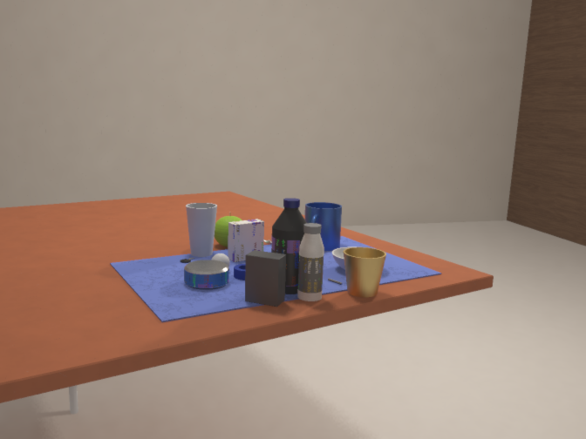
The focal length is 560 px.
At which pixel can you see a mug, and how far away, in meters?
[326, 221], 1.308 meters

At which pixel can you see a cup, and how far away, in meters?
[201, 227], 1.216 meters

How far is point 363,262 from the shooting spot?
996 mm

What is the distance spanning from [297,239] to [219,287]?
0.574 feet

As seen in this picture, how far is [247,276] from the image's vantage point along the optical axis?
0.96 m

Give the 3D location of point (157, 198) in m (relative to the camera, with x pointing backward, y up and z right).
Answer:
(-1.948, 0.075, -0.476)

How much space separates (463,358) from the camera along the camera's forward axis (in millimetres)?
2493

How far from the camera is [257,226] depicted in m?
1.22

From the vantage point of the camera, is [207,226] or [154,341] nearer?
[154,341]

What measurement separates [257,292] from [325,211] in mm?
394

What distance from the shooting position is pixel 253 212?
1.75 metres

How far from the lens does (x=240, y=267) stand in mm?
1118

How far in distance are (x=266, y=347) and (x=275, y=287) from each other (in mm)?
1639

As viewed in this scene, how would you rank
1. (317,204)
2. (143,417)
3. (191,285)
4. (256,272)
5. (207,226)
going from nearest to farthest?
(256,272) < (191,285) < (207,226) < (317,204) < (143,417)

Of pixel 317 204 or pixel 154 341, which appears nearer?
pixel 154 341

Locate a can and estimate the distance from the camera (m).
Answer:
[206,274], 1.016 m

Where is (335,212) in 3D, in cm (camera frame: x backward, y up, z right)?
(-131.1, 1.7, 9.8)

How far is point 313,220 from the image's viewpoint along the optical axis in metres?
1.28

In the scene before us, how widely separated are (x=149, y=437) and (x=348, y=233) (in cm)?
96.3

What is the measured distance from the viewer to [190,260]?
1194 millimetres

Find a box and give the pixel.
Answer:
(245,239)
